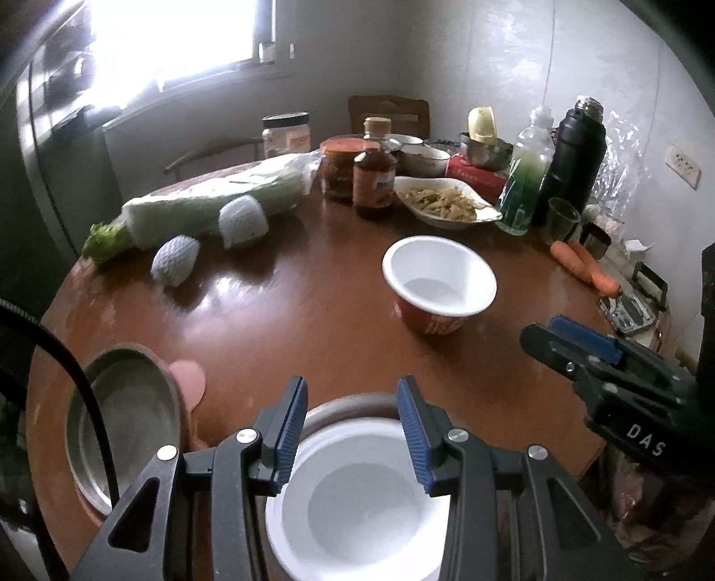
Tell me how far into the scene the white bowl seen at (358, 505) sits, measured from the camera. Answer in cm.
15.0 cm
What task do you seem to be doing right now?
Probably picking up or placing a bowl
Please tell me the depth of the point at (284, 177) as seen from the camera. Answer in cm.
34.3 cm
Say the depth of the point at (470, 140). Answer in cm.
39.7 cm
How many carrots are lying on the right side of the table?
Two carrots
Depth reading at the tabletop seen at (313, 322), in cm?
26.5 cm
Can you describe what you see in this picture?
Black gripper jaws with blue-grey fingertips reach over a brown table that holds bowls, bottles, vegetables and a dish of food beside a wall and a bright window.
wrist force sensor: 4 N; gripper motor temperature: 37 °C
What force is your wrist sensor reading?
My wrist force sensor is reading 4 N.
